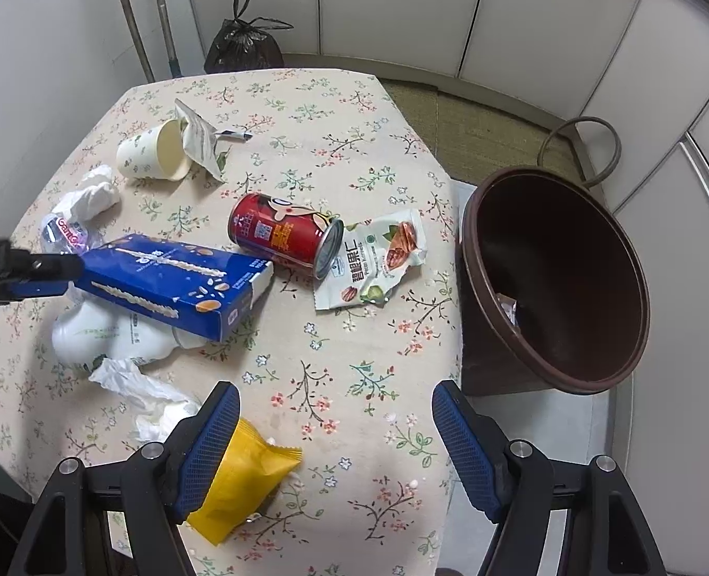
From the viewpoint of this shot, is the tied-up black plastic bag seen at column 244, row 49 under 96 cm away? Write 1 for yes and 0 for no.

1

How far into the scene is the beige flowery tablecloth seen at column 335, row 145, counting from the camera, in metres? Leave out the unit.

0.336

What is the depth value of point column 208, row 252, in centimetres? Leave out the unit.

23.4

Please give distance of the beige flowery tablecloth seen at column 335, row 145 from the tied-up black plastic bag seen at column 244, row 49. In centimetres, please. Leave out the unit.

54.1

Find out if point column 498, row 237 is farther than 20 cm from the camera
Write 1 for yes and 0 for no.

1

